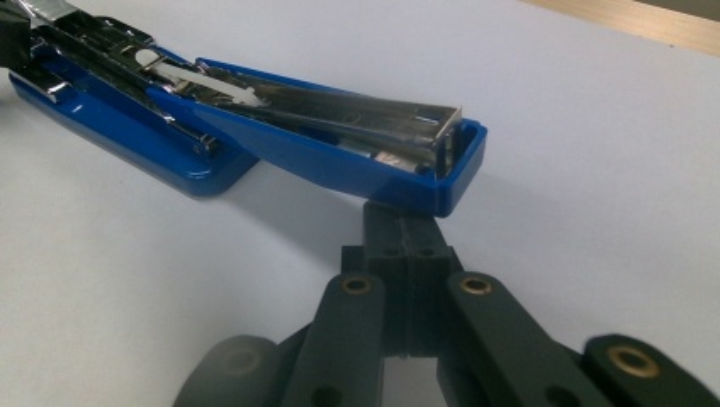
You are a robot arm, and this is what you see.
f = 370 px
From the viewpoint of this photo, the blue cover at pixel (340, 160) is 84 millimeters away.
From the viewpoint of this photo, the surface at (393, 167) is 81 millimeters away.
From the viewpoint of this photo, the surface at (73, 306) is 113 millimeters away.
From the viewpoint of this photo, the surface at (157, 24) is 213 millimeters away.
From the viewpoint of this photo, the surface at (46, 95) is 155 millimeters away.
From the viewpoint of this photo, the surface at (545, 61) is 192 millimeters away.
